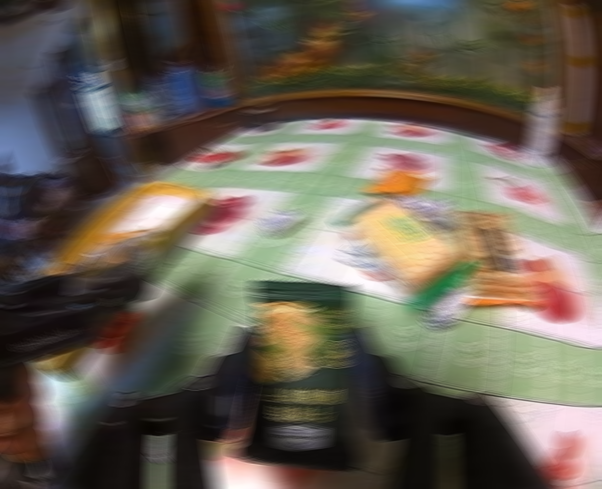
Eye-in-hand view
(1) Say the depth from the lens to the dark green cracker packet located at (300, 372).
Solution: 9.9 cm
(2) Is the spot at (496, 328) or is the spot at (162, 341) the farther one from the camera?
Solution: The spot at (162, 341)
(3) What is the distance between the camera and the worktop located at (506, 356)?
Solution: 13.4 cm
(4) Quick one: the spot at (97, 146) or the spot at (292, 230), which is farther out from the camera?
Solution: The spot at (97, 146)
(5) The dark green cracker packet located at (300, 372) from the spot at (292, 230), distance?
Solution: 19.6 cm
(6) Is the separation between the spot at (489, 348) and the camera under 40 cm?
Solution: Yep
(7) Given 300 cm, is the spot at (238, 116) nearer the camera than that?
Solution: Yep
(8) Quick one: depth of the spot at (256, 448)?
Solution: 7.6 cm
